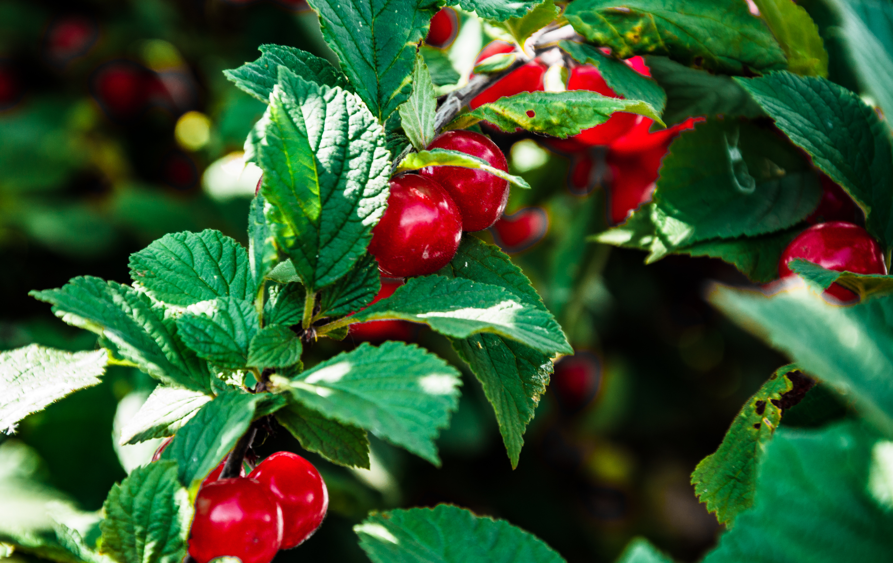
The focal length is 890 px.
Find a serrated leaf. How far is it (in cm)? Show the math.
Location: (322, 176)
Opposite edges: (311, 83), (331, 281)
Size in pixels = √((331 - 311)² + (281 - 83)²) = 199 px
Actual size ≈ 2.3 cm
Distance = focal length · actual size / size in pixels = 890 · 2.3 / 199 = 10.3 cm
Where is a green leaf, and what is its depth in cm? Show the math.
Location: (497, 352)
Opposite edges: (478, 238), (517, 465)
Size in pixels = √((517 - 478)² + (465 - 238)²) = 230 px
Actual size ≈ 2.9 cm
Distance = focal length · actual size / size in pixels = 890 · 2.9 / 230 = 11.2 cm
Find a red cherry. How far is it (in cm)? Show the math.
Location: (836, 252)
Opposite edges: (784, 249), (883, 257)
Size in pixels = √((883 - 784)² + (257 - 249)²) = 99 px
Actual size ≈ 1.4 cm
Distance = focal length · actual size / size in pixels = 890 · 1.4 / 99 = 12.6 cm
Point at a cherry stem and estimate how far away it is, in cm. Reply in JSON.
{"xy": [237, 455], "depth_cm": 10.9}
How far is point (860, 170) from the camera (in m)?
0.128
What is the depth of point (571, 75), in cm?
14.8
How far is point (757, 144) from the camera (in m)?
0.146
